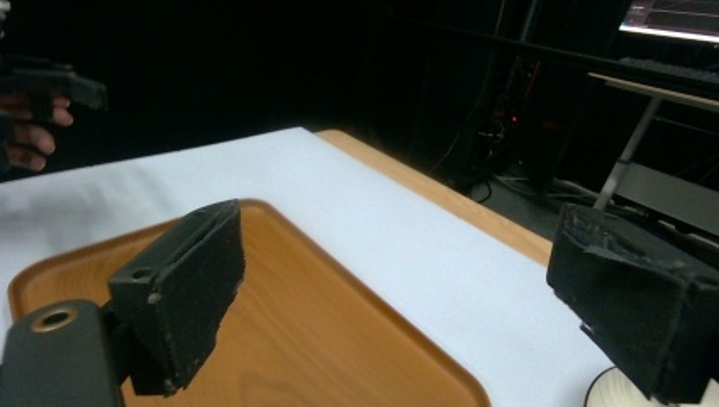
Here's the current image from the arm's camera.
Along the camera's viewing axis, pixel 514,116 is 219.4 cm out.
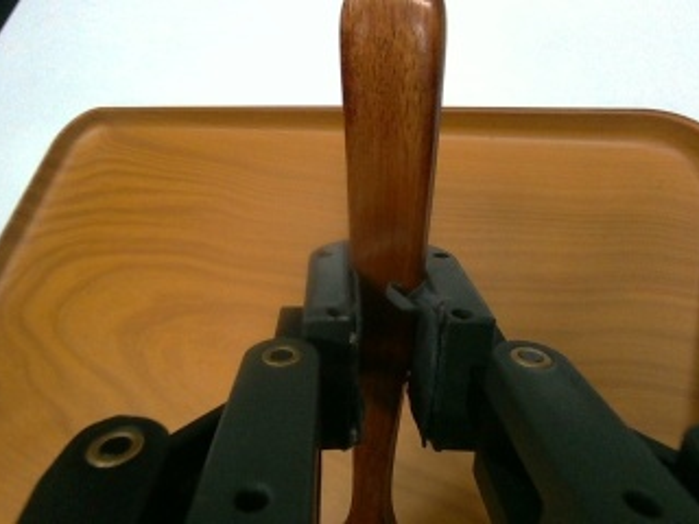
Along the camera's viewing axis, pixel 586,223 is 18.5 cm out.
